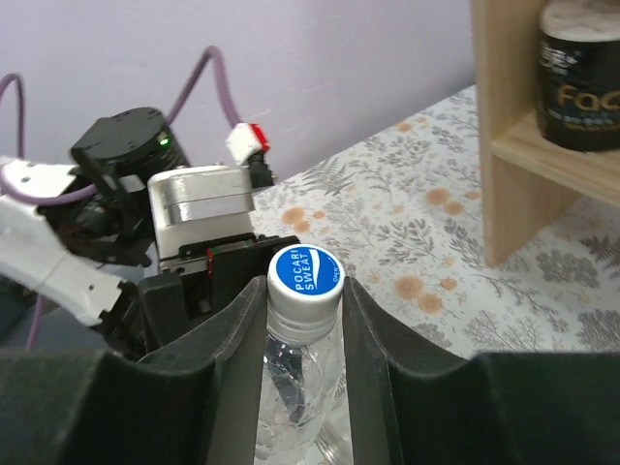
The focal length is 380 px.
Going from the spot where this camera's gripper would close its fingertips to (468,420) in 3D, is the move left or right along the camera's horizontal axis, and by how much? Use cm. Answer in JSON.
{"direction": "right", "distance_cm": 1.6}

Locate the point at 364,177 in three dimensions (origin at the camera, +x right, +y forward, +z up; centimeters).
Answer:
(10.4, 73.2, 11.3)

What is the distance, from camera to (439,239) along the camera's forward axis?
1.894 feet

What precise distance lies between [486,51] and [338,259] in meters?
0.38

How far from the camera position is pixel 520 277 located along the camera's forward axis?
0.49m

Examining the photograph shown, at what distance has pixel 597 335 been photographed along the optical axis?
1.372 feet

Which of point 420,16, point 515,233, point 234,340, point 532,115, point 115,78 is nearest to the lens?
point 234,340

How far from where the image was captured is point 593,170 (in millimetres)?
306

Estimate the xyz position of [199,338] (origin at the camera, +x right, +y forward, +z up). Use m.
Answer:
(-0.025, 0.085, -0.023)

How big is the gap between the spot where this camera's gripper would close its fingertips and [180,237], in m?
0.10

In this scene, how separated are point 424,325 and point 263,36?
546 mm

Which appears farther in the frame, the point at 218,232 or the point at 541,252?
the point at 541,252

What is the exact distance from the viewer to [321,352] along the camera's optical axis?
157 mm

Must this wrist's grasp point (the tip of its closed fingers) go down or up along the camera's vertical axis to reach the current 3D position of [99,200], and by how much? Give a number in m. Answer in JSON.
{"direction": "up", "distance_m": 0.048}

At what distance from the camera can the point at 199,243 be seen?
0.23 meters

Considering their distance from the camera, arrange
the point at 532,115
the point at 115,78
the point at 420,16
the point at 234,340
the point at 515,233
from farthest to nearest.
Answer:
the point at 420,16 → the point at 115,78 → the point at 515,233 → the point at 532,115 → the point at 234,340

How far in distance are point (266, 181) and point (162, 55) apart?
0.55 meters

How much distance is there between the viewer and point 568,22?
0.27 m

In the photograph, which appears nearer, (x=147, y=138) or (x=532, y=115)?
(x=147, y=138)

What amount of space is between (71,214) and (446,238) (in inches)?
18.95

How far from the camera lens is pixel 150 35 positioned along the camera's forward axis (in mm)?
606

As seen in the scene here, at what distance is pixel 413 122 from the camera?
0.79m

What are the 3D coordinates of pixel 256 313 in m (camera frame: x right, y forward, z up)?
(-0.015, 0.103, -0.021)

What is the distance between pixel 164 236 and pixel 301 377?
11.4cm

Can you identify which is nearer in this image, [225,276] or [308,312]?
[308,312]

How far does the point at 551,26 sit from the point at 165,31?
558 mm

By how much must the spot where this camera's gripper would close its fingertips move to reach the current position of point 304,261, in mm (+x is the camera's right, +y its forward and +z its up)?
(-1, -4, 10)
